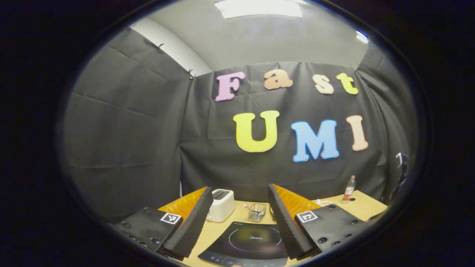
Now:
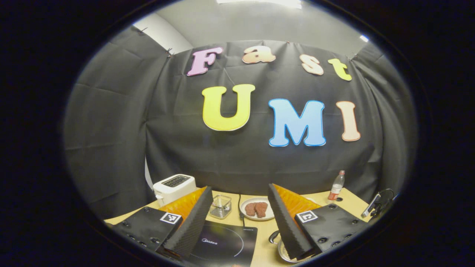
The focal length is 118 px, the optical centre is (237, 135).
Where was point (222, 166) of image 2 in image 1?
[255, 180]
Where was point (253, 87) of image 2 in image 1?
[277, 113]
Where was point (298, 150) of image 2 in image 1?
[316, 163]
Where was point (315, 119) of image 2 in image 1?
[330, 136]
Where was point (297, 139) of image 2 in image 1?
[316, 154]
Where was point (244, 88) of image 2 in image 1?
[270, 114]
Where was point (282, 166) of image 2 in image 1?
[305, 177]
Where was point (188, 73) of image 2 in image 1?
[216, 98]
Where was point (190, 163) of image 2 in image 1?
[227, 179]
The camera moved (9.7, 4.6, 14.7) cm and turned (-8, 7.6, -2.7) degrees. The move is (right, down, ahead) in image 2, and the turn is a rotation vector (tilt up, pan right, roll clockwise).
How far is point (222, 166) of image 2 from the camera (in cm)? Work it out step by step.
Match in image 1: (255, 180)
Lens distortion: too large to triangulate
Depth by eye: about 69.9 cm
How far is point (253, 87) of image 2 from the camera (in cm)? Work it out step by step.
Match in image 1: (277, 113)
Lens distortion: too large to triangulate
Depth by eye: about 68.5 cm
